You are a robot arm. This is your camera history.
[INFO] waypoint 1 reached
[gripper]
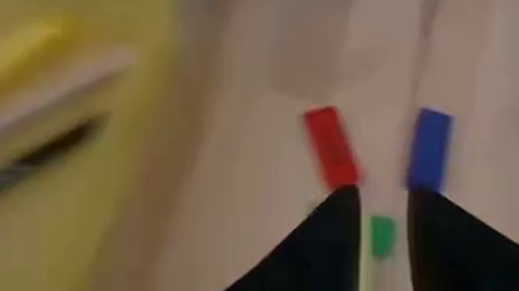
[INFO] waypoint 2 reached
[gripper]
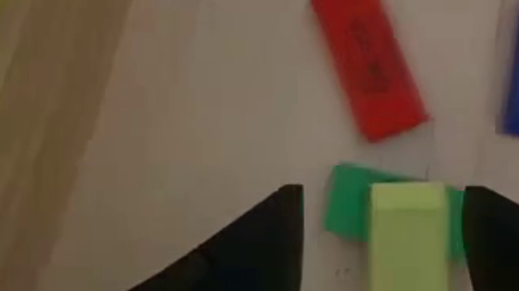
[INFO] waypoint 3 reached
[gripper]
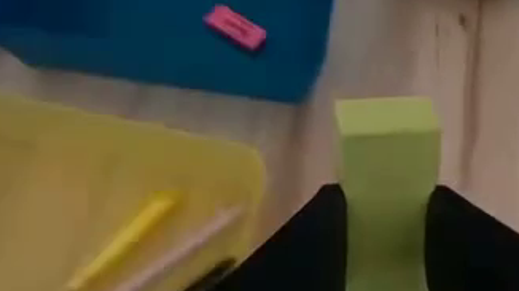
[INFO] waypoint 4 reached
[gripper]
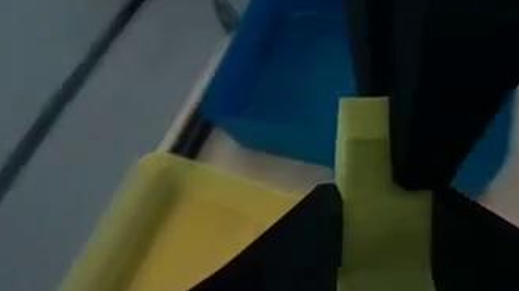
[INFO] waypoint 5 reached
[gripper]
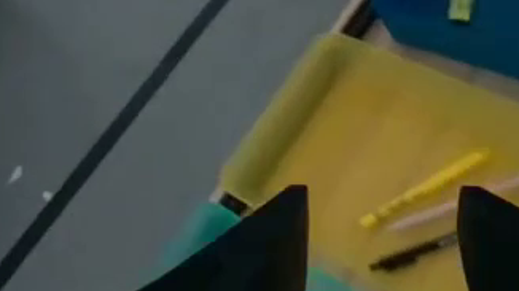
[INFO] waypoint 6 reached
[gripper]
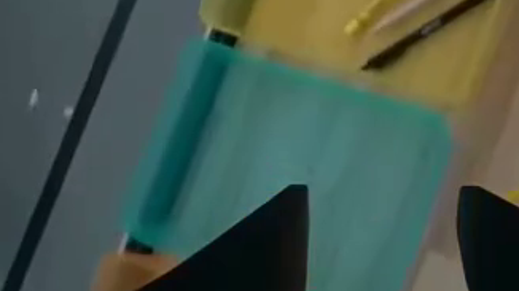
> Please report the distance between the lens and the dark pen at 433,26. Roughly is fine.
0.43 meters
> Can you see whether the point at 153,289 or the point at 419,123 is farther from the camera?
the point at 419,123
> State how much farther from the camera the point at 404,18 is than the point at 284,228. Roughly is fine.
0.37 meters
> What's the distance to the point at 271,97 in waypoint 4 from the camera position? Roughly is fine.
0.51 meters
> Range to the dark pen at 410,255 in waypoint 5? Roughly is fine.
0.44 meters
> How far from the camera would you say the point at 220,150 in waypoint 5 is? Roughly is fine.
1.57 meters
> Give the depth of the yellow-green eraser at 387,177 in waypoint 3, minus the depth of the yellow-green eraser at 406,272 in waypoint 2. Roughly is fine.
-0.04 meters
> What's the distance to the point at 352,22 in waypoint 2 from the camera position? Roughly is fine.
0.15 meters
